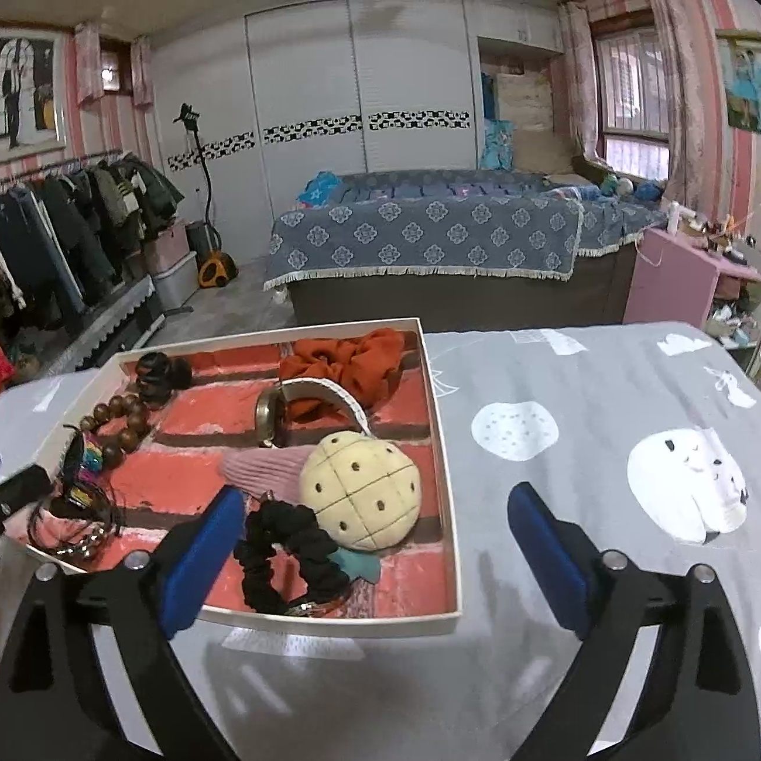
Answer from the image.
Question: Is the small plush charm at (361, 487) more than 4 inches wide, edge to edge?
Options: No | Yes
Answer: No

Question: Quick one: depth of the small plush charm at (361, 487)?
Options: 12 inches | 6 inches
Answer: 6 inches

Question: I need to know which is nearer the camera, the black scrunchie at (283, 524) or the orange scrunchie at (364, 366).
Options: the orange scrunchie | the black scrunchie
Answer: the black scrunchie

